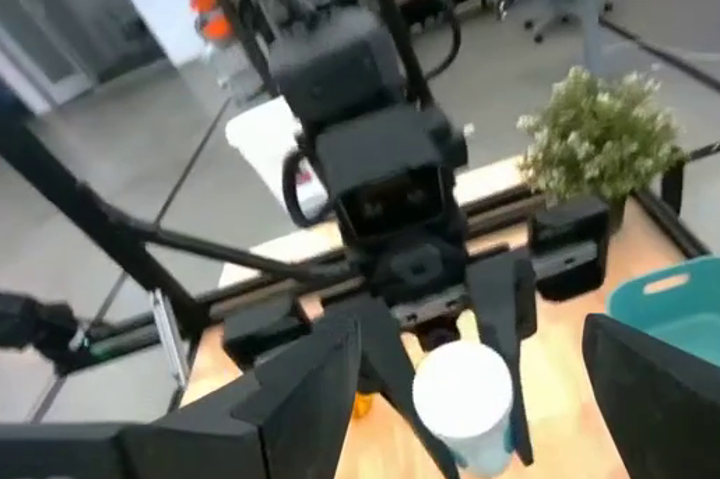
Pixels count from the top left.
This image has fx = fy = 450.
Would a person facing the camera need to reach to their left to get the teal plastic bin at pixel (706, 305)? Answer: Yes
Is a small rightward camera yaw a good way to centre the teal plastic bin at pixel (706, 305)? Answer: Yes
